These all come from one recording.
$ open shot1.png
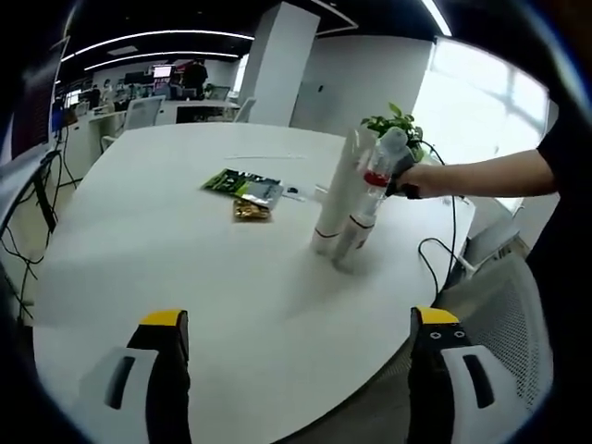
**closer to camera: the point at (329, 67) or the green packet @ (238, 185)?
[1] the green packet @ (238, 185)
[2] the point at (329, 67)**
1

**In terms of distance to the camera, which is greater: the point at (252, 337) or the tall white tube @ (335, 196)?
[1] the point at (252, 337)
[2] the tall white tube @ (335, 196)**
2

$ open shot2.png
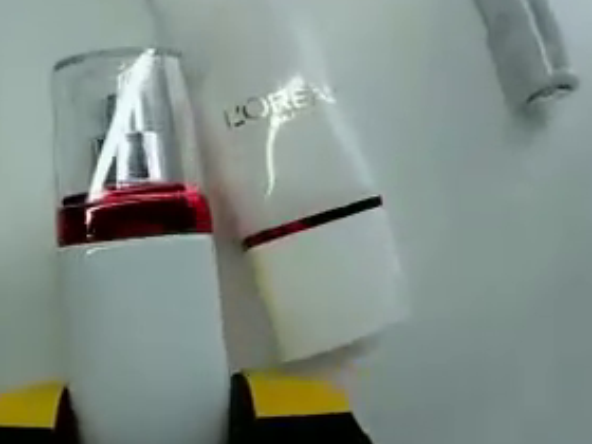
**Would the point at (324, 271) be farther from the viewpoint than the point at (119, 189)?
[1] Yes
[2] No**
1

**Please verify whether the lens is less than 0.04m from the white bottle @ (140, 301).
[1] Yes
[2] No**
2

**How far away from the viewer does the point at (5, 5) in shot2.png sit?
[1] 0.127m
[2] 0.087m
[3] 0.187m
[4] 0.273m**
1

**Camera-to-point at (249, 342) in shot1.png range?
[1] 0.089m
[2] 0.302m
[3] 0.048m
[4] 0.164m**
4

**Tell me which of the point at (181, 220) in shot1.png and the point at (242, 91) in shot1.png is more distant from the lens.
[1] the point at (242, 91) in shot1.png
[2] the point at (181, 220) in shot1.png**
1

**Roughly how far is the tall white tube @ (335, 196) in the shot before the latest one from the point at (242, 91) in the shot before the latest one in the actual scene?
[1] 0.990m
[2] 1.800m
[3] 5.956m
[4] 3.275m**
4

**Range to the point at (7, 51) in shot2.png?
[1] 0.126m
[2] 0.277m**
1

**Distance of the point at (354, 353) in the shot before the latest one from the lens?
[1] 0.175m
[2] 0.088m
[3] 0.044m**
1

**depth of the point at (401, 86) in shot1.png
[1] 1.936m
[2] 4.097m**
1

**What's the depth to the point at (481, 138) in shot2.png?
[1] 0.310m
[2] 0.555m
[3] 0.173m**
3

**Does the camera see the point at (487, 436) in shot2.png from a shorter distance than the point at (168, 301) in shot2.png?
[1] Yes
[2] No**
2

